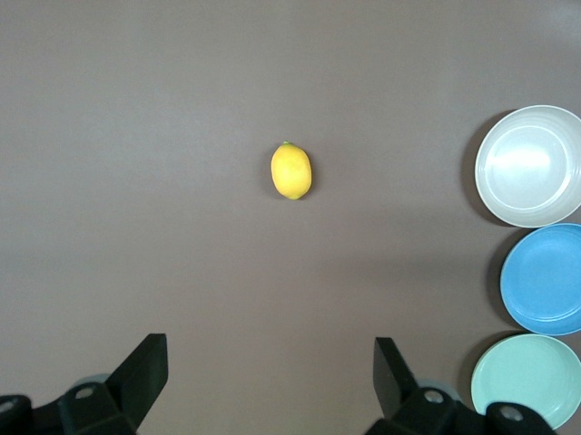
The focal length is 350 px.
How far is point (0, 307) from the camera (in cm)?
62.8
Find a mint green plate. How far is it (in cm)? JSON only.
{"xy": [531, 371], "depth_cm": 62.1}
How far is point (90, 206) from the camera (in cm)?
60.3
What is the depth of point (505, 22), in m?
0.560
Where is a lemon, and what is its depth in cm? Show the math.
Position in the image: (289, 165)
Endpoints: (290, 143), (290, 198)
Size in pixels = 198 - 143 = 55 px
True size ≈ 8.7 cm
Depth = focal length · true size / size in pixels = 350 · 8.7 / 55 = 55.4 cm
